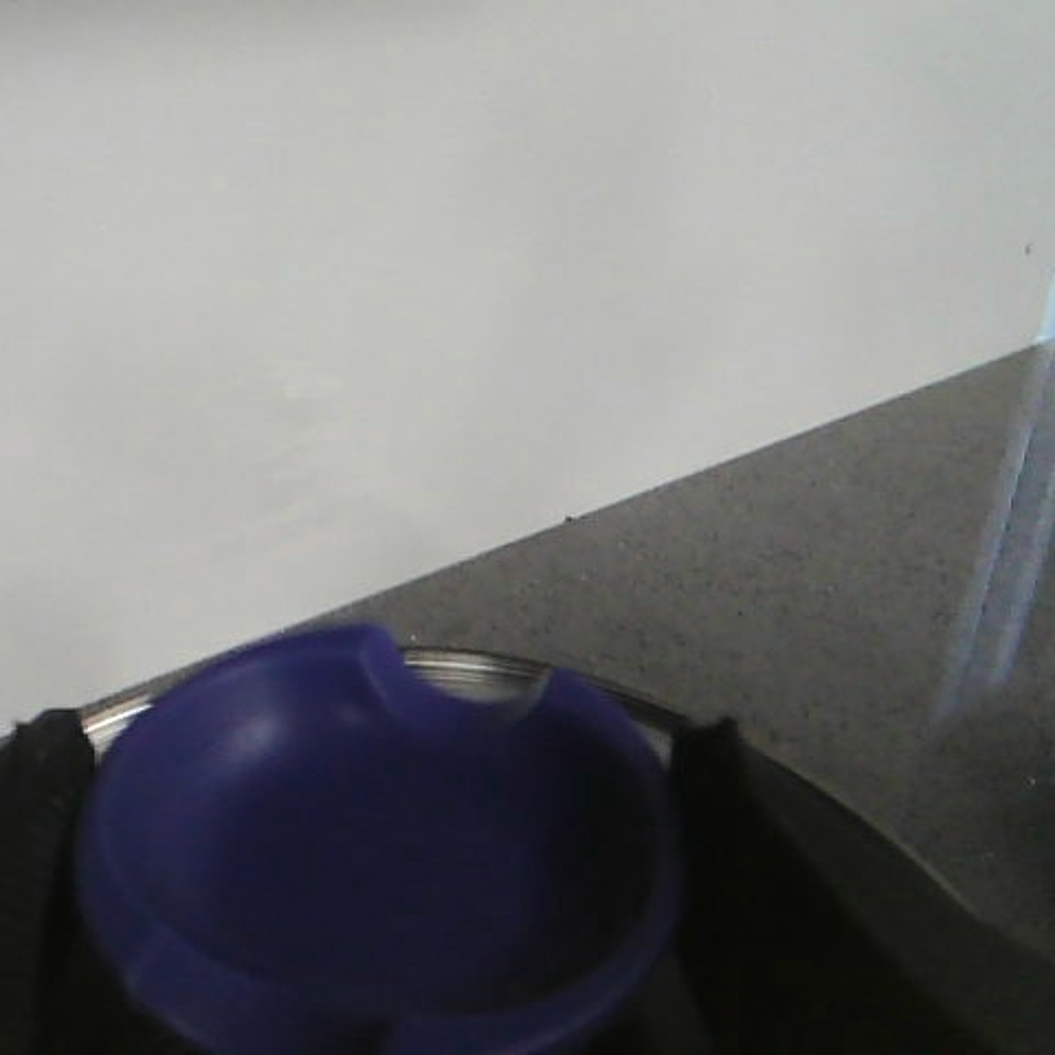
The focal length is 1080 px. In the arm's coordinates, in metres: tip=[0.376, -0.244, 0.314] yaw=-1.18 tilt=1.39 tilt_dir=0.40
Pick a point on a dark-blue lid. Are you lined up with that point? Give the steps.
Dark-blue lid: at (376, 871)
Spot straight below the gripper: (384, 803)
Offset right in the image ≈ -0.001 m
Offset up in the image ≈ -0.007 m
Image right, in the arm's axes = (cos(yaw), sin(yaw)) = (cos(-1.18), sin(-1.18)) = (0.381, -0.925)
Image up, in the arm's axes = (-sin(yaw), cos(yaw)) = (0.925, 0.381)
Move = offset right · image right + offset up · image up = -0.001 · (0.381, -0.925) + (-0.007) · (0.925, 0.381) = (-0.007, -0.002) m
Target = tip + move = (0.376, -0.244) + (-0.007, -0.002) = (0.369, -0.246) m
Length of the move = √((-0.007)² + (-0.002)²) = 0.007 m
Lined up (within 0.02 m)? 0.007 < 0.02, so yes
